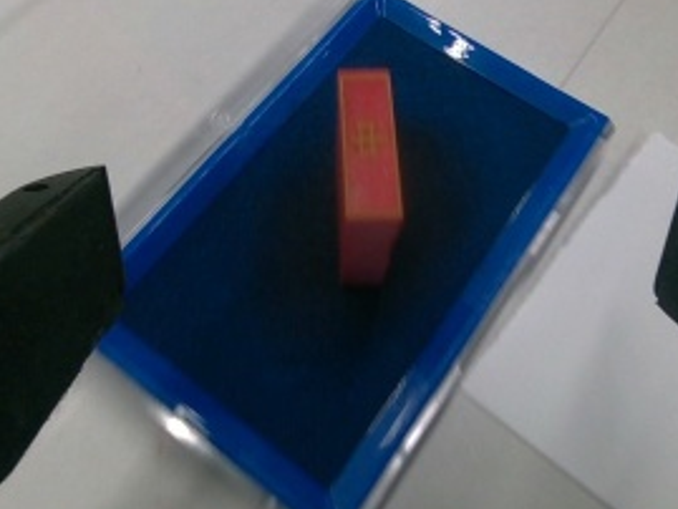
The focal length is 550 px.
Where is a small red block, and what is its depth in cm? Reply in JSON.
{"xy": [369, 170], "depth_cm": 11.3}
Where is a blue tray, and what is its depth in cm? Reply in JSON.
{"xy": [306, 364], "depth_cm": 13.0}
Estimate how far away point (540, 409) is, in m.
0.141
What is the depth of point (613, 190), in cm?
16.3
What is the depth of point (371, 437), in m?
0.124
